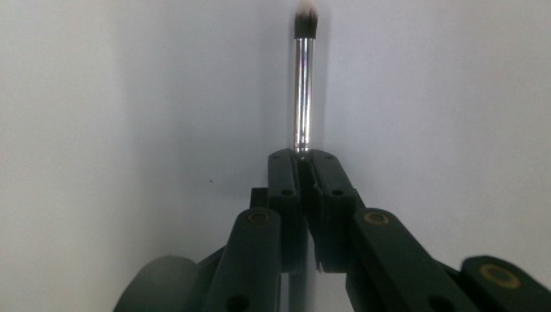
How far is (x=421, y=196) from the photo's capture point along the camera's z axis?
0.11 metres

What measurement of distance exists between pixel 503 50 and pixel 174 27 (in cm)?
11.5

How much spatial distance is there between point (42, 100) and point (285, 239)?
11.0 cm

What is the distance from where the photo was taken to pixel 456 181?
107 mm

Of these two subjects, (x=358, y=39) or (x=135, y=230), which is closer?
(x=358, y=39)

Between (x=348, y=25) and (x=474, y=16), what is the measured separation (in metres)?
0.04

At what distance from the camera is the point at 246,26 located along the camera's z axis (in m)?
0.10

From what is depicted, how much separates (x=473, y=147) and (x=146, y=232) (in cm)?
13.3

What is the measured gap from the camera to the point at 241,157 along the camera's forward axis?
11.0 cm

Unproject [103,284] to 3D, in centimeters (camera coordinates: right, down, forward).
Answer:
(-7.7, 5.8, 12.5)

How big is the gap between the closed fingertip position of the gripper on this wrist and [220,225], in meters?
0.04

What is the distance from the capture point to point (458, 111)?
10.1 cm

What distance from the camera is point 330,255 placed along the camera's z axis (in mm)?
75

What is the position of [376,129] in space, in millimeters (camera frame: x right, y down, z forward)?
(37, -10, 105)

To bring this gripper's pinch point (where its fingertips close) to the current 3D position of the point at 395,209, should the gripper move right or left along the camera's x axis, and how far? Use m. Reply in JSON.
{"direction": "right", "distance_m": 0.038}

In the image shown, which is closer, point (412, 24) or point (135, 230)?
point (412, 24)

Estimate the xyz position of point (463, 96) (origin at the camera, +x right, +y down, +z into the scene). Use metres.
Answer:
(0.067, -0.021, 0.100)

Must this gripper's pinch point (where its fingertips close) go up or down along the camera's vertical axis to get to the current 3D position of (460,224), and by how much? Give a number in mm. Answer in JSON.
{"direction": "down", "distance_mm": 20}

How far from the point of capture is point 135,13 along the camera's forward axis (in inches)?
3.99

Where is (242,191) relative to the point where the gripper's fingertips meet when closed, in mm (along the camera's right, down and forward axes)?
(-22, 8, 0)

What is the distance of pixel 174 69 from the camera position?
0.10 meters

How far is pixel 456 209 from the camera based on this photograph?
0.357 ft

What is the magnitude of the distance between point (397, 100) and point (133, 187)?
0.11 metres

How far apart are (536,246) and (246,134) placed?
0.397 ft
